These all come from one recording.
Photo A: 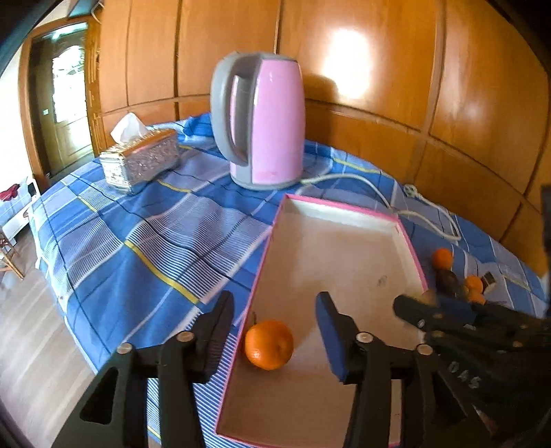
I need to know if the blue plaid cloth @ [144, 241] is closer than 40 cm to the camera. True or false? true
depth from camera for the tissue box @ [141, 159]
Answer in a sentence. That's 34.4 cm.
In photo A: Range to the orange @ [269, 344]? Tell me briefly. Roughly 13.6 cm from the viewpoint.
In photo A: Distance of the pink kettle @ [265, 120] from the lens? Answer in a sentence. I'd say 28.7 cm.
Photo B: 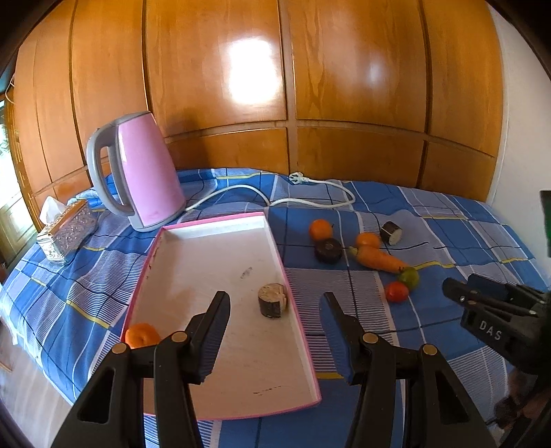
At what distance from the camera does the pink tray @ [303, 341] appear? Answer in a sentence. It's 17.0 cm away.
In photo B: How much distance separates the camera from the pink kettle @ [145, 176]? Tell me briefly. 33.4 cm.
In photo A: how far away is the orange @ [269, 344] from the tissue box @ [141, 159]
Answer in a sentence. It comes to 41.1 cm.
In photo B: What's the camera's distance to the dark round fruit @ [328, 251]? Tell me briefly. 29.0 cm or so.
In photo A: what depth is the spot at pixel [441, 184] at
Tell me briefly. 39.0 cm from the camera.
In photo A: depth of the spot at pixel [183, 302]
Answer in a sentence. It's about 18.8 cm away.
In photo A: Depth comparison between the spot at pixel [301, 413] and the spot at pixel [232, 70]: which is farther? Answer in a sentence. I'd go with the spot at pixel [232, 70].
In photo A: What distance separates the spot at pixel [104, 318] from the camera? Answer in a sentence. The camera is 16.1 cm from the spot at pixel [104, 318].
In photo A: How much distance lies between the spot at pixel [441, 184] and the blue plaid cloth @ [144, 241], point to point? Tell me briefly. approx 62.3 cm
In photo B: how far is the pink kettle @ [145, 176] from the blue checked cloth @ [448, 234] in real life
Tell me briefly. 61.2 cm
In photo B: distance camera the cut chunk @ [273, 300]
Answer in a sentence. The camera is 21.0 cm from the cut chunk @ [273, 300].
